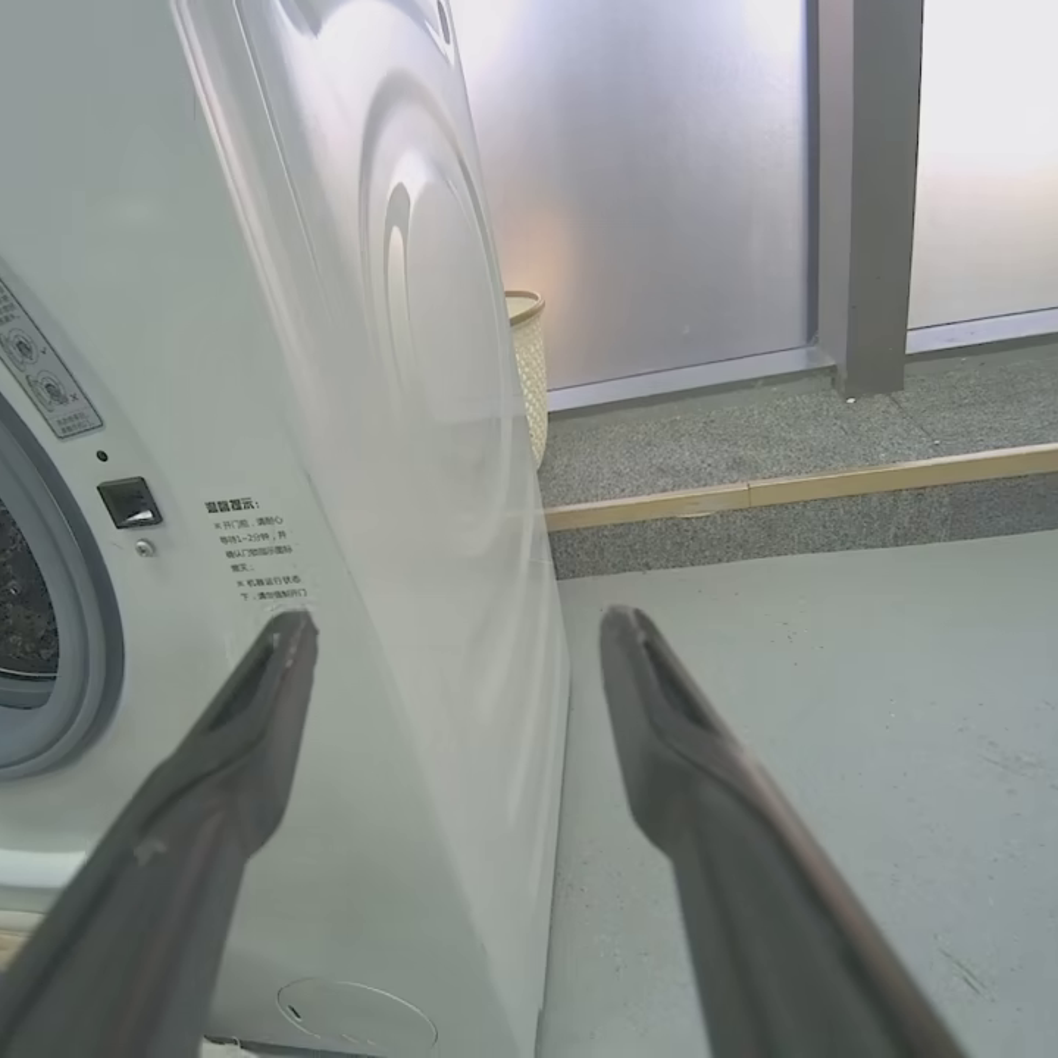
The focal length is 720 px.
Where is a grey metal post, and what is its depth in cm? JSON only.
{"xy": [869, 156], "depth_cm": 91.3}
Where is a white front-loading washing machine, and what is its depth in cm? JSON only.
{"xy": [21, 379], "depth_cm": 28.5}
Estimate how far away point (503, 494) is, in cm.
56.2
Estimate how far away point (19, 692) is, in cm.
48.3
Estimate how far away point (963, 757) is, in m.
0.642
